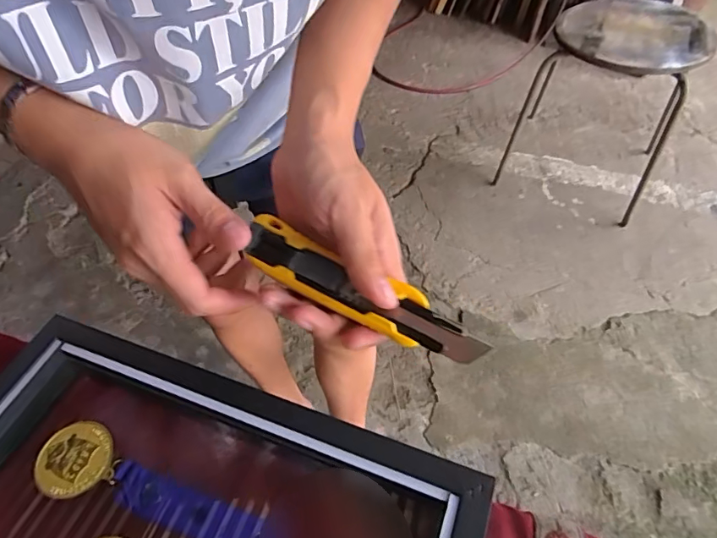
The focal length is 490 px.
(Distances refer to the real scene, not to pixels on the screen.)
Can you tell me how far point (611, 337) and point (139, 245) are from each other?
47.64 inches

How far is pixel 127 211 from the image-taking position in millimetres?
268

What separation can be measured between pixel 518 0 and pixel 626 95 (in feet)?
2.025

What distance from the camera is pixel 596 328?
1.227 m

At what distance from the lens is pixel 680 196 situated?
1508mm

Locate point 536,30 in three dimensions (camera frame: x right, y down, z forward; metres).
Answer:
(0.746, -1.003, 2.072)

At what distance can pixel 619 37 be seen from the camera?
128.5 cm

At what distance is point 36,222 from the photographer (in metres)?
1.587

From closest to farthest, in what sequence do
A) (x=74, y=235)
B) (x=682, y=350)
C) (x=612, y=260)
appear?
(x=682, y=350), (x=612, y=260), (x=74, y=235)

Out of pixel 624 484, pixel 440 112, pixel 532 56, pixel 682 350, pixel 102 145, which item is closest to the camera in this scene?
pixel 102 145

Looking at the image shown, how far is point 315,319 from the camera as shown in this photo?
0.279m

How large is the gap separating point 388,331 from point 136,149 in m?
0.177

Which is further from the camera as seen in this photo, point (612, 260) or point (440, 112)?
point (440, 112)

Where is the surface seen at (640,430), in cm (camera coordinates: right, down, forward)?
(61.7, 35.3, 108.7)

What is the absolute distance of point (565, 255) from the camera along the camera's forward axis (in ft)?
4.402

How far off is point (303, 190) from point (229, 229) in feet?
0.158

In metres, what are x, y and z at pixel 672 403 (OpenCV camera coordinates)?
(0.709, 0.305, 1.124)

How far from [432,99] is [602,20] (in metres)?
0.653

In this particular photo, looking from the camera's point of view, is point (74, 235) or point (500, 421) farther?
point (74, 235)

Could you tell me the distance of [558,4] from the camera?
2.024 metres

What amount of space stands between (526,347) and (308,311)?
106.3 cm

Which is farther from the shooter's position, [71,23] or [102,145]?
[102,145]

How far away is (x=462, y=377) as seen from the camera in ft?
3.851
